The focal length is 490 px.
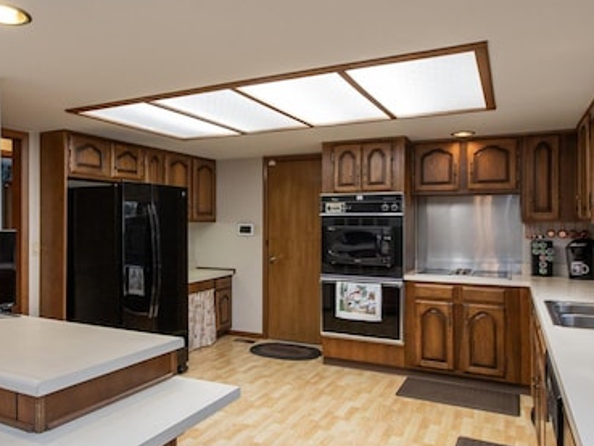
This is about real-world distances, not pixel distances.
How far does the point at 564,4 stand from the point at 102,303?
3.50 m

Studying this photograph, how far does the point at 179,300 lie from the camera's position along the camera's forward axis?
14.3ft

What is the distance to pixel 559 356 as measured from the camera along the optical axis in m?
1.91

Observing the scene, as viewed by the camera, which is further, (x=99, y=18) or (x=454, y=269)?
(x=454, y=269)

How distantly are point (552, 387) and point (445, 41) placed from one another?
1.43 m

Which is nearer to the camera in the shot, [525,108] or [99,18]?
[99,18]

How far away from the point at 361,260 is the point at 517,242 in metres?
1.43

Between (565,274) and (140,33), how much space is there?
4034 mm

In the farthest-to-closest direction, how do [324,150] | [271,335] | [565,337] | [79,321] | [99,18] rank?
[271,335]
[324,150]
[79,321]
[565,337]
[99,18]

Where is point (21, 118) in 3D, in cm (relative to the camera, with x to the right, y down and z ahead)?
(-194, -74, 331)

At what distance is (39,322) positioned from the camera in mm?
2232

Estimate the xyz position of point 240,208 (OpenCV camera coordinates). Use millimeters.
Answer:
(-671, -164, 5664)

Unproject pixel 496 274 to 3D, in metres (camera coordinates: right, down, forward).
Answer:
(1.75, 0.46, 4.50)

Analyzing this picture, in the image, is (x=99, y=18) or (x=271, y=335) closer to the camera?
(x=99, y=18)

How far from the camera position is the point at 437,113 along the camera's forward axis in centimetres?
339

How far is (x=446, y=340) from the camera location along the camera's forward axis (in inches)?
166

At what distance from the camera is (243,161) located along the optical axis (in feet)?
18.5

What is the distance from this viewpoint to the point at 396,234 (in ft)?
14.2

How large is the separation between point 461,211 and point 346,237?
1.16m

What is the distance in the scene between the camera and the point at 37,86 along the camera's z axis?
257 cm

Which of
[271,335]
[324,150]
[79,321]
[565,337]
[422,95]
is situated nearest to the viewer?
[565,337]

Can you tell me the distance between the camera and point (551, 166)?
425 cm

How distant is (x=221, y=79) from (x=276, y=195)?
2.99 meters
